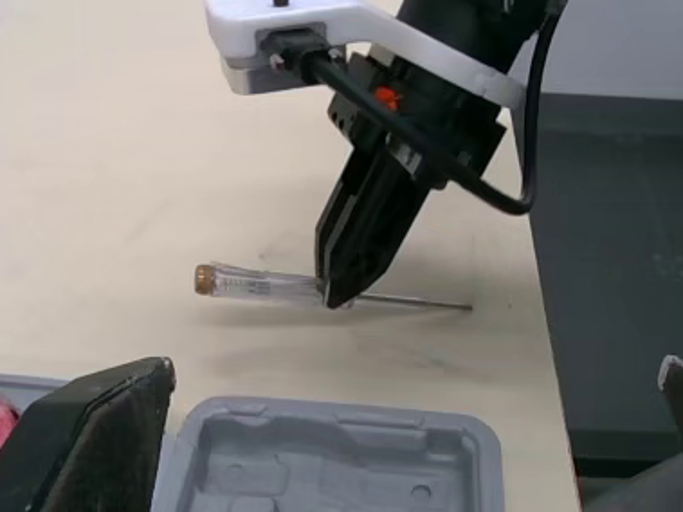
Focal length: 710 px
Estimate depth: the spot at (467, 484). Answer in mm. -> Somewhere near 256 millimeters.
Can you tell how far the spot at (188, 424) is from the camera? Answer in mm. -> 265 millimeters, roughly.
Can you tell if the spot at (116, 274) is more than 750 millimeters away from the camera? Reply YES or NO. -> NO
How far away from the viewer does the spot at (411, 300) sit? Answer in mm. -> Estimated at 341 millimeters.
Distance of the spot at (339, 184) relative to the spot at (91, 440)? Answer in mm. -> Best guess: 236 millimeters.
Which has the lower depth value, the spot at (384, 363) or the spot at (91, 440)? -> The spot at (91, 440), I think.
dist the spot at (188, 424) to the spot at (384, 363)? Answer in mm. -> About 92 millimeters, straight-line.
